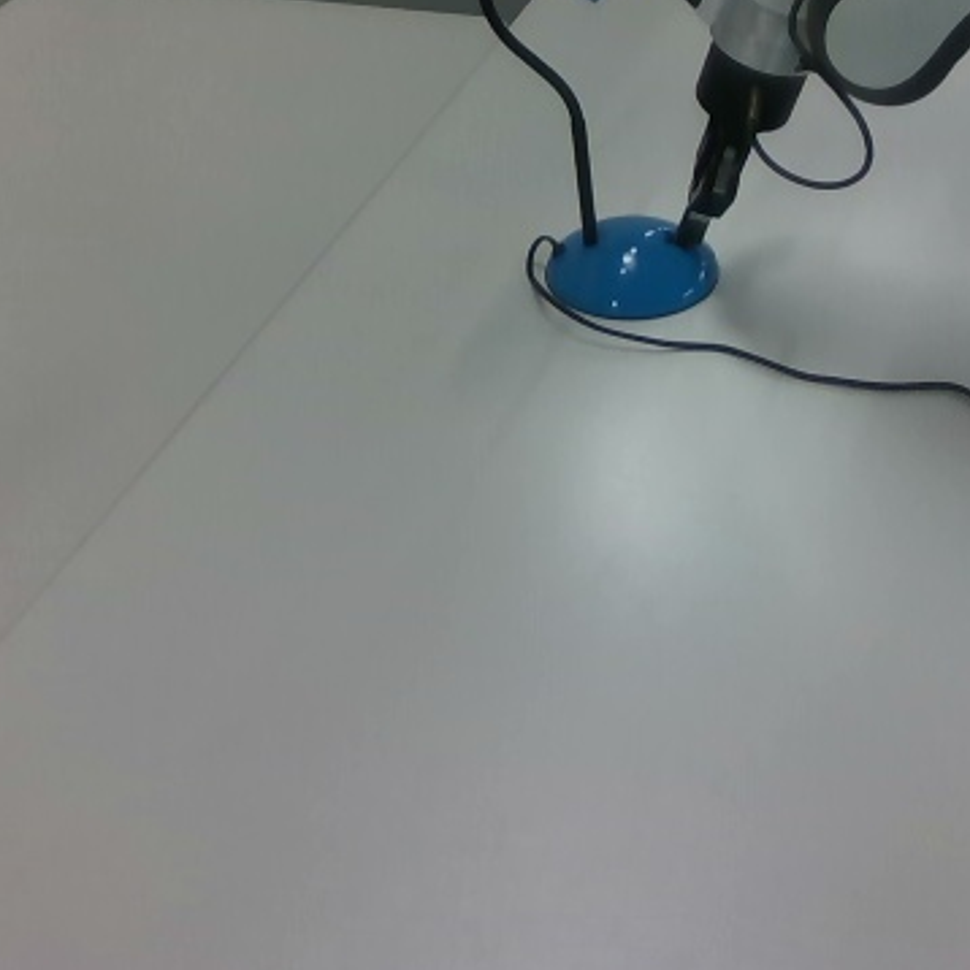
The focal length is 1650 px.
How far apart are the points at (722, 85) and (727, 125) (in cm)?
3.1
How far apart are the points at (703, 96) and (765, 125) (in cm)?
5.1
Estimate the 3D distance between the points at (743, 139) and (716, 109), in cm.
3.0
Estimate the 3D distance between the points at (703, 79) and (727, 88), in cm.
2.8
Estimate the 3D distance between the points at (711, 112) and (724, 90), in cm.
2.2
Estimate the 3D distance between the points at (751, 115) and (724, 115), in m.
0.020
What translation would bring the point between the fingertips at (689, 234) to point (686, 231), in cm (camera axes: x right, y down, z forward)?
-0.4, 0.0, -1.8
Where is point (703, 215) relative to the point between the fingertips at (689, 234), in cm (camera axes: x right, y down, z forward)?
0.7, -1.2, -2.8
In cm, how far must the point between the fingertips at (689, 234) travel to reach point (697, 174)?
7.1
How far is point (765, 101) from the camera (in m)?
1.192
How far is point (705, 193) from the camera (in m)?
1.225
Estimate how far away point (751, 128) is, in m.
1.208
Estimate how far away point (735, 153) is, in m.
1.223
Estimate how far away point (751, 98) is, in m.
1.190
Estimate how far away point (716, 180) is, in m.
1.221
